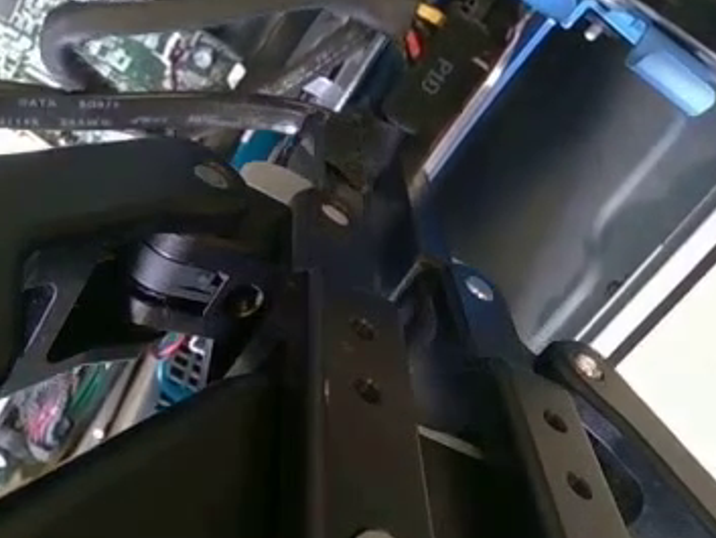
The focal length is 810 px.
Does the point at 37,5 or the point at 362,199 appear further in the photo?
the point at 37,5

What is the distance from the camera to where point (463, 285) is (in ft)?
0.397

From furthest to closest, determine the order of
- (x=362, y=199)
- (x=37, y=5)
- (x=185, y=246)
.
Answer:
1. (x=37, y=5)
2. (x=362, y=199)
3. (x=185, y=246)

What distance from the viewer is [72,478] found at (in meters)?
0.067

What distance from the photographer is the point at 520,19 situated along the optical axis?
6.01 inches

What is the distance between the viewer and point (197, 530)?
6.8 cm

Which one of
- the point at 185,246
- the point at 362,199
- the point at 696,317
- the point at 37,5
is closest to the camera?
the point at 185,246

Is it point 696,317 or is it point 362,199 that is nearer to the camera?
point 362,199

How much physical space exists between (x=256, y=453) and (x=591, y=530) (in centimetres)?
3.2

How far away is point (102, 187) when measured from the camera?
0.314 feet

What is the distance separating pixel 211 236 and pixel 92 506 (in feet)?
0.158

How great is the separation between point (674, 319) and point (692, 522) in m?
0.282

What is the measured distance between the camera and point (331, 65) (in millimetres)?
178

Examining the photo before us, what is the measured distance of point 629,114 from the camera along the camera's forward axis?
20.7 centimetres

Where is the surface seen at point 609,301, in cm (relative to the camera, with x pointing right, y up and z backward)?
(5.2, -0.7, -17.0)

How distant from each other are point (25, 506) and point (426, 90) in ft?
0.349

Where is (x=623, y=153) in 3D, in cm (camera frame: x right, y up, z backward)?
(6.6, 2.9, -20.0)

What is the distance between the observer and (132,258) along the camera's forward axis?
10.5cm

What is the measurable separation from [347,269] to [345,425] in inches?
1.25

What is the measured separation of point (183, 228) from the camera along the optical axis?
10.4 cm

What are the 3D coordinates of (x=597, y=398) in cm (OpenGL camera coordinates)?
(3.2, -1.7, -10.8)

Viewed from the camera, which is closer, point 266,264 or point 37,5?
point 266,264
